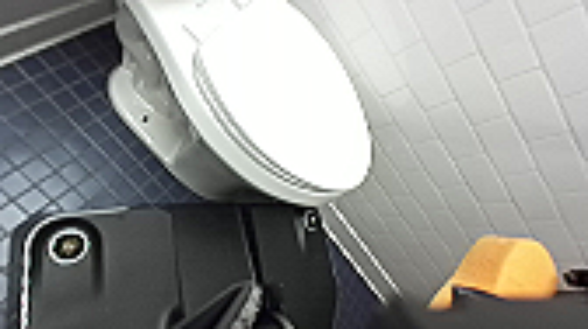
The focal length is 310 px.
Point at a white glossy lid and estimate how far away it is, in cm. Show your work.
Position in the image: (271, 68)
Edges: (231, 26), (351, 186)
Span in pixels = √((351 - 231)² + (186 - 26)²) = 200 px
Real span ≈ 40.4 cm
Distance = focal length × real span / span in pixels = 310 × 40.4 / 200 = 62.6 cm
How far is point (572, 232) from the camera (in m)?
0.71
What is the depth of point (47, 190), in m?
0.75
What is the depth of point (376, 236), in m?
1.10
